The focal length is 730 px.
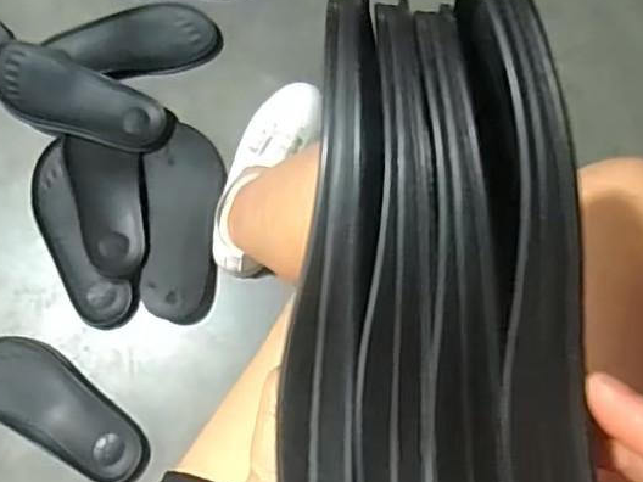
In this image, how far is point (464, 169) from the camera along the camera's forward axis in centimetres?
21.1

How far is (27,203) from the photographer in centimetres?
85.1

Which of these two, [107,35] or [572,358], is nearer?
[572,358]

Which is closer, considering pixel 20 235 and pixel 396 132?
pixel 396 132

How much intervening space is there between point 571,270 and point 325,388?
0.08 metres

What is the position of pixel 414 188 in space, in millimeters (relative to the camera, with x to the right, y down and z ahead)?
(29, -16, 223)

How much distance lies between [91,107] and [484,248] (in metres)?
0.74

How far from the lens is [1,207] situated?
0.85 metres

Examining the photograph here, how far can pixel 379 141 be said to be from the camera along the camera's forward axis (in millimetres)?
225

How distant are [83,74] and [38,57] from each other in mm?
61

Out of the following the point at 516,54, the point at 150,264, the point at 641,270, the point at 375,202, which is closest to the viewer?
the point at 516,54

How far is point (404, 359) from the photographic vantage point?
22.3 centimetres

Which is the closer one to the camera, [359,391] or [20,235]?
[359,391]

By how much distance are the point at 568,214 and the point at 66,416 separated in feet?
2.41

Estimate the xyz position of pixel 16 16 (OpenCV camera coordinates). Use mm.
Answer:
(-399, -293, 922)

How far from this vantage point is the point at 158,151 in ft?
2.79

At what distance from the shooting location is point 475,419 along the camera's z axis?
214 mm

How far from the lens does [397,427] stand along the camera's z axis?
0.22 m

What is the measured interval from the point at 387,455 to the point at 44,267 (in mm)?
717

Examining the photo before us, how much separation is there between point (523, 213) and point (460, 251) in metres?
0.02

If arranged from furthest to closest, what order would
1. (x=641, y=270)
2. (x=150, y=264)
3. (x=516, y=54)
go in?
(x=150, y=264)
(x=641, y=270)
(x=516, y=54)

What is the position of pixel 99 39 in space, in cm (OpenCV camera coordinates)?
(-28.0, -25.4, 89.3)

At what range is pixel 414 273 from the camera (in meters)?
0.22
